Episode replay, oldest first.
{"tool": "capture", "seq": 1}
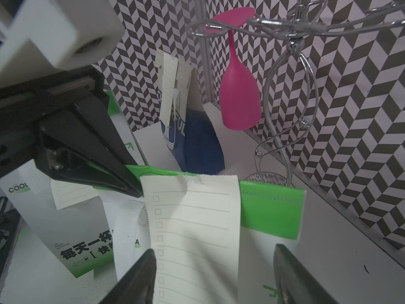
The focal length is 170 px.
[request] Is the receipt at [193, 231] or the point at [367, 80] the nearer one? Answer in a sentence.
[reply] Weighing the receipt at [193, 231] against the point at [367, 80] for camera distance, the nearer is the receipt at [193, 231].
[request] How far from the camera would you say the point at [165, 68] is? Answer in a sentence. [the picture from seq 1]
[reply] Along the camera's viewing axis, the point at [165, 68] is 38.2 cm out.
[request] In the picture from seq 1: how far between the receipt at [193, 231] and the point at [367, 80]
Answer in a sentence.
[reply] As the crow flies, the receipt at [193, 231] to the point at [367, 80] is 35.9 cm.
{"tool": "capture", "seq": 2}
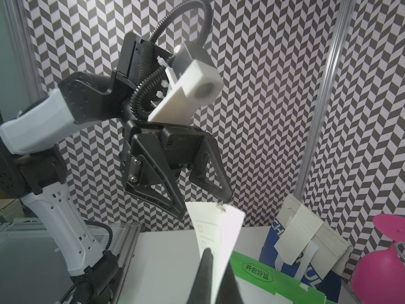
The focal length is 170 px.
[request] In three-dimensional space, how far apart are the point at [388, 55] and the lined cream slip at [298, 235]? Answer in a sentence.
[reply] The point at [388, 55] and the lined cream slip at [298, 235] sit about 51.7 cm from each other.
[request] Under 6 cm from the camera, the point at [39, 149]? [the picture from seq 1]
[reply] no
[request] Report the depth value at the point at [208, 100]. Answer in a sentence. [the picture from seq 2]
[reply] The distance between the lens and the point at [208, 100] is 17.9 cm.
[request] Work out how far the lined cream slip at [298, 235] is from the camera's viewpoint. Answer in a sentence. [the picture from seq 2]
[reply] The lined cream slip at [298, 235] sits 42.3 cm from the camera.
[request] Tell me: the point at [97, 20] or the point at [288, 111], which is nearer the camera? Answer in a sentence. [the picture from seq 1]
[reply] Between the point at [288, 111] and the point at [97, 20], the nearer to the camera turns out to be the point at [97, 20].
